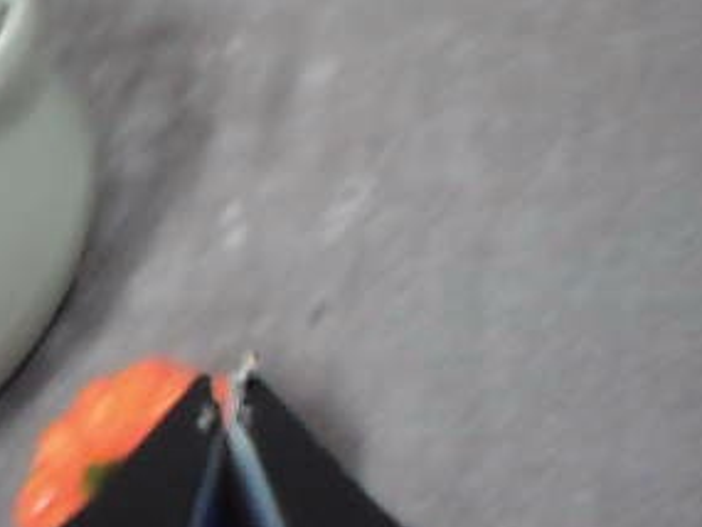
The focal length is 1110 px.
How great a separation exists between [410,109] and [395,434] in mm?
137

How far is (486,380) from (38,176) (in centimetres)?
16.9

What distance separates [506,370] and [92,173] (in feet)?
0.60

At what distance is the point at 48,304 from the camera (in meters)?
0.39

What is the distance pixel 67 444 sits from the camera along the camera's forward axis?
0.32 meters

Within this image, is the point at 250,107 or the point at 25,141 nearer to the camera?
the point at 25,141

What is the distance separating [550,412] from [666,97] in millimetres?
122

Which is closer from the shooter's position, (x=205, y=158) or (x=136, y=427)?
(x=136, y=427)

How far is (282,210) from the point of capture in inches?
16.42

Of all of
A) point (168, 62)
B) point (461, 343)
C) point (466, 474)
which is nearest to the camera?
point (466, 474)

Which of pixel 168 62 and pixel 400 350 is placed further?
pixel 168 62

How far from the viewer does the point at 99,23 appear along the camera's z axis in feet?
1.77

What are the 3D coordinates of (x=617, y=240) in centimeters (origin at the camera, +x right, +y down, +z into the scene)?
(8.2, -0.8, 35.7)

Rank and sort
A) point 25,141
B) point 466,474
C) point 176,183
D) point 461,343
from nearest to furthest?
point 466,474 → point 461,343 → point 25,141 → point 176,183

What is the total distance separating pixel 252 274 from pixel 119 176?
0.10 metres

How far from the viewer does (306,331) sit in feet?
1.24

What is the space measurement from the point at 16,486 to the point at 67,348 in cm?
5.6

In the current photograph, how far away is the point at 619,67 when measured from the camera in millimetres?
399

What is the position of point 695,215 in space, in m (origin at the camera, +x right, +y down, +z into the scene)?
(0.104, -0.015, 0.352)

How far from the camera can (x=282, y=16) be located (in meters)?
0.49

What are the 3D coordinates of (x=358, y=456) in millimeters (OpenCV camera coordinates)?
(2, 58, 343)

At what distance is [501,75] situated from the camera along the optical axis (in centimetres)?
41.8

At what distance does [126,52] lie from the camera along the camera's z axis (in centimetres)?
51.6
